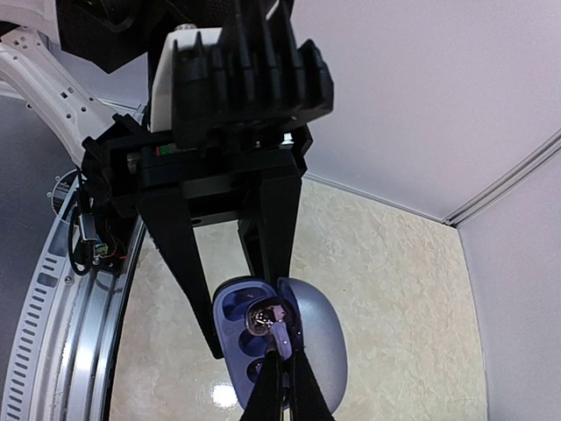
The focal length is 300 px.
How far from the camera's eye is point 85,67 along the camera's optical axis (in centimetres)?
42.0

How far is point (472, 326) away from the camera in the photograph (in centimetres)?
54.5

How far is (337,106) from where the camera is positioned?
49.5 cm

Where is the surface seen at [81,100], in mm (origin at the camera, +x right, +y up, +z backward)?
(-217, 117, -258)

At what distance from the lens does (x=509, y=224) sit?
575 millimetres

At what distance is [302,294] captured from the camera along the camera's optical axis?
0.332 ft

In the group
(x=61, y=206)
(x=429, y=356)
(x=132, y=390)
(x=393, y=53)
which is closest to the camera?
(x=132, y=390)

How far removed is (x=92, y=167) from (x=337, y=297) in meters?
0.389

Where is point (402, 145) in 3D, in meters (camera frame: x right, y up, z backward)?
(0.242, 0.128, -0.558)

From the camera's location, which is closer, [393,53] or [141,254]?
[141,254]

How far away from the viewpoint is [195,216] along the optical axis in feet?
0.519

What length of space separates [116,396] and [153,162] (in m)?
0.311

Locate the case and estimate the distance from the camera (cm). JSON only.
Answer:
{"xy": [235, 338], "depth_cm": 10.5}

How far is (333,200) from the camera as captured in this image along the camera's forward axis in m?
0.562

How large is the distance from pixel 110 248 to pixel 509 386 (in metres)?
0.786

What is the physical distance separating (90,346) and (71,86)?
30.0cm

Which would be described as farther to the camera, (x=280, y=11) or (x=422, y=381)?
(x=422, y=381)

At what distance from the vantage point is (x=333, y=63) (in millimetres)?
426
